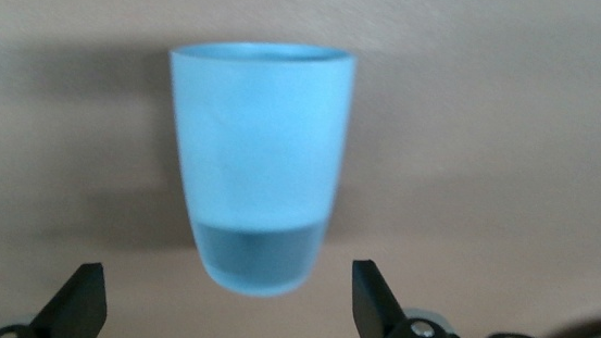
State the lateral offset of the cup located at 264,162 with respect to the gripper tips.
Right by 1.4 centimetres
